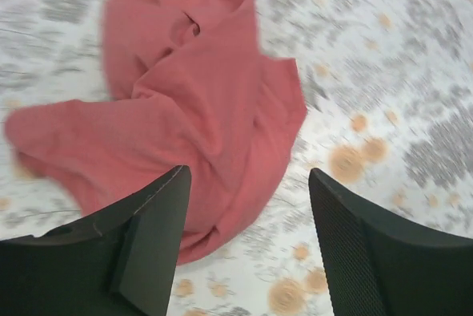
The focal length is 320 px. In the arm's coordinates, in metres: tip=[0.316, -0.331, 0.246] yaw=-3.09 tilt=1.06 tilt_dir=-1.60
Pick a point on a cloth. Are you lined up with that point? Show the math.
Cloth: pixel (203, 102)
Going straight down, the gripper lands at: (224, 184)
Offset right in the image ≈ -0.024 m
Offset up in the image ≈ 0.083 m
Image right, in the arm's axes = (cos(yaw), sin(yaw)) = (cos(-3.09), sin(-3.09)) = (-0.999, -0.052)
Image up, in the arm's axes = (-sin(yaw), cos(yaw)) = (0.052, -0.999)
Move = offset right * image right + offset up * image up = -0.024 * (-0.999, -0.052) + 0.083 * (0.052, -0.999) = (0.028, -0.082) m
Goal = tip + move = (0.316, -0.331) + (0.028, -0.082) = (0.344, -0.413) m
Distance to move = sqrt(0.028^2 + (-0.082)^2) = 0.087 m
Lined up (within 0.02 m)? 0.087 >= 0.02, so no
